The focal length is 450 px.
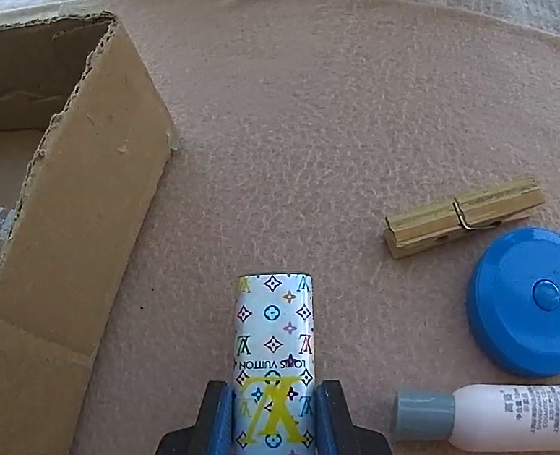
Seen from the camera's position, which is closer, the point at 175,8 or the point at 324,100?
the point at 324,100

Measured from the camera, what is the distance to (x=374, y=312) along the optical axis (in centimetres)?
14.0

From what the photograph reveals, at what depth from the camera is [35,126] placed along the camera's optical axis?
195mm

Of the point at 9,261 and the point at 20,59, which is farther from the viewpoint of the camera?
the point at 20,59

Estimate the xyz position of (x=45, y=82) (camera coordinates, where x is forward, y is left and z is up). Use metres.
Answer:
(0.169, 0.101, 0.066)

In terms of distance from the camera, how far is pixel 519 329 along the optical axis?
0.12 metres

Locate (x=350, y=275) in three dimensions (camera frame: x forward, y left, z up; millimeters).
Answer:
(147, -24, -16)

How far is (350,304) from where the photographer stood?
14.2 centimetres

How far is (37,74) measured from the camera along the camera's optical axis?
0.544ft

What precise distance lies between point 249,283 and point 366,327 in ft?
0.14

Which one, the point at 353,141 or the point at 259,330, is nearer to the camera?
the point at 259,330

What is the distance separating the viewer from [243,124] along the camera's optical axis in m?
0.18

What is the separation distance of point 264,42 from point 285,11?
28mm

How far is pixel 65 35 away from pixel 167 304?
0.351 feet

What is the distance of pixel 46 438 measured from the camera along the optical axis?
4.34 inches

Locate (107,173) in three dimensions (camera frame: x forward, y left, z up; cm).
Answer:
(13.1, 5.3, 1.8)

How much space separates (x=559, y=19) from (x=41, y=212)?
27.5 cm

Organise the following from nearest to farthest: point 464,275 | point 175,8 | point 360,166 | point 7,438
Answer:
point 7,438 < point 464,275 < point 360,166 < point 175,8

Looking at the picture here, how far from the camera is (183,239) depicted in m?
0.16

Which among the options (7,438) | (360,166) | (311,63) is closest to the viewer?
(7,438)

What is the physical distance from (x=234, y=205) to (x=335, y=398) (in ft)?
0.29

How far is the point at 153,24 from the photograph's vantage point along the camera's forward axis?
231mm

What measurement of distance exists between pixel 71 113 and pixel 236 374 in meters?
0.08
